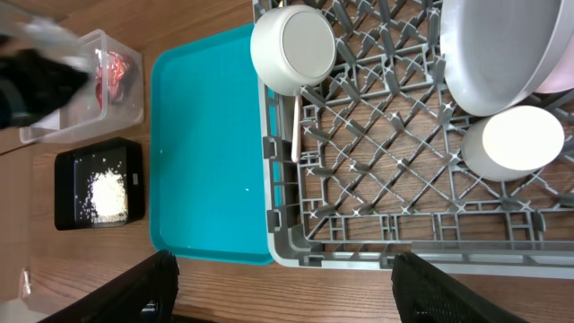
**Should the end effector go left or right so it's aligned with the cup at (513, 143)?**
Going by the photo, right.

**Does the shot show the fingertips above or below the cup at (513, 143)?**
The fingertips appear below the cup at (513, 143) in the shot.

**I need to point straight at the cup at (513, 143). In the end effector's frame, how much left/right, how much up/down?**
The gripper should go 0.199 m to the right and 0.020 m down.

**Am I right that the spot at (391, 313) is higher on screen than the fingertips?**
No.

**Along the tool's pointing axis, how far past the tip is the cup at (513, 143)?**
The cup at (513, 143): 0.165 m.

